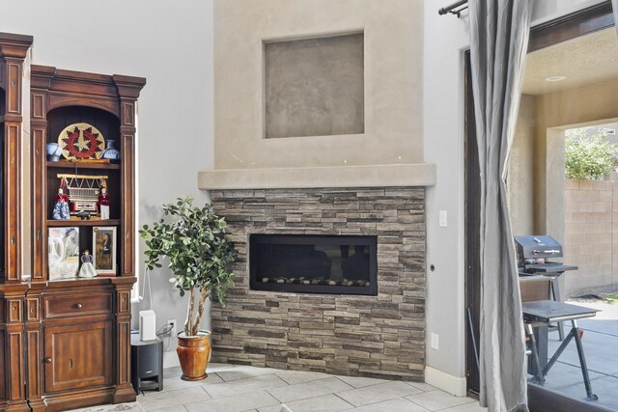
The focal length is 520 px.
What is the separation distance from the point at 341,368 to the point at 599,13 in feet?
9.66

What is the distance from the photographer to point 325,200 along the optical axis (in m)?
4.13

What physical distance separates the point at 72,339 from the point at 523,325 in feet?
9.39

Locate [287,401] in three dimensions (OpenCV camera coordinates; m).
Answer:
(-0.15, 1.34, 3.54)

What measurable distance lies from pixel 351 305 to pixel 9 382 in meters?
2.37

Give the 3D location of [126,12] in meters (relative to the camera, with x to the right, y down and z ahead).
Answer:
(-1.47, -1.56, 4.17)

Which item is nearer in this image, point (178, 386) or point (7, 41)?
point (7, 41)

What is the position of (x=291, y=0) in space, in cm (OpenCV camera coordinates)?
(-15, -168, 425)

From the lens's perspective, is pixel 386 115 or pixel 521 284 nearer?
pixel 521 284

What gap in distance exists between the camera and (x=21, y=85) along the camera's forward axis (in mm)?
3238

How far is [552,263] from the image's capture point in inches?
121

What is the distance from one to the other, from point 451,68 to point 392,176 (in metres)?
0.87

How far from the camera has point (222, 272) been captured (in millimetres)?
4004

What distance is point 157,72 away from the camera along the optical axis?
428cm

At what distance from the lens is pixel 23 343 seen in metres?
3.25

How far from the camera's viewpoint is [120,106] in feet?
11.9

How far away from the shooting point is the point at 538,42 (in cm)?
306

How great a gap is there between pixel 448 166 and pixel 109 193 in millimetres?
2490

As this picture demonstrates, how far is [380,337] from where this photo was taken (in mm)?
3988

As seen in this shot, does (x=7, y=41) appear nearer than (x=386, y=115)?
Yes

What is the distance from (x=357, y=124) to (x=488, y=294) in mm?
1730
